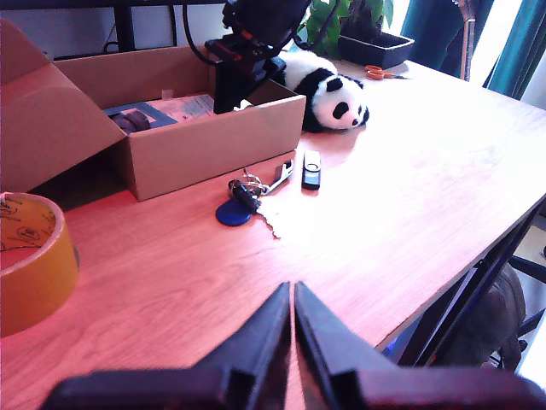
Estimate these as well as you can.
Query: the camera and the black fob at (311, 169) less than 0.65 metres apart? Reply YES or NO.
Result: YES.
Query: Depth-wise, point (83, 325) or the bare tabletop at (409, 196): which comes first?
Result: point (83, 325)
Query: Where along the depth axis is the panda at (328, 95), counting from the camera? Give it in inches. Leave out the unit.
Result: 19.6
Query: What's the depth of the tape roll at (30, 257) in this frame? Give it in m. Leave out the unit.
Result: 0.229
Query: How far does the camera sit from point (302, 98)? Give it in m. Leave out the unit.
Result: 0.428
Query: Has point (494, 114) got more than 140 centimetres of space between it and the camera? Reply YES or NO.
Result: NO.
